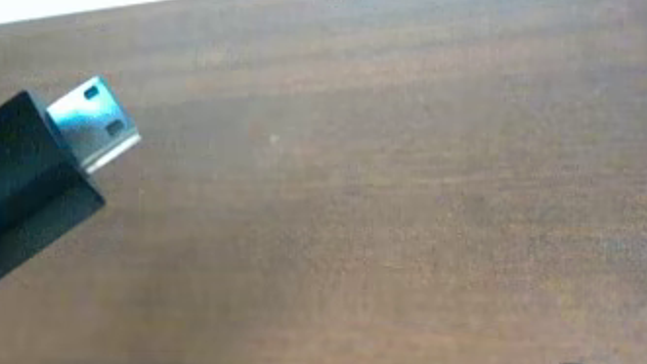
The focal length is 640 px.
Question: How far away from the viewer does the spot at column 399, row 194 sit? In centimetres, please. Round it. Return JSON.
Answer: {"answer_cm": 44}

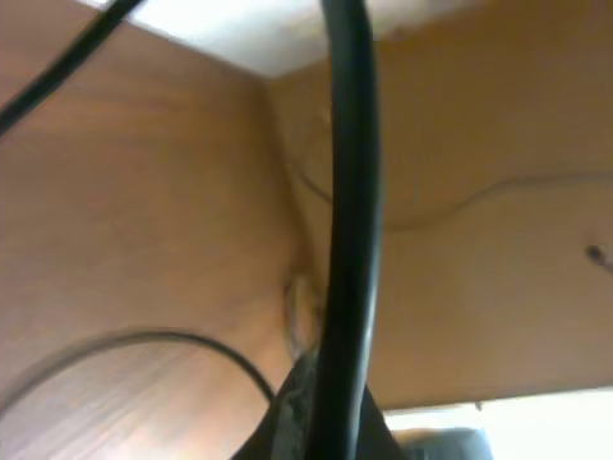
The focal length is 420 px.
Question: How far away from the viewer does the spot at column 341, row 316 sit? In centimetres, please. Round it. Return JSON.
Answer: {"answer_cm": 6}

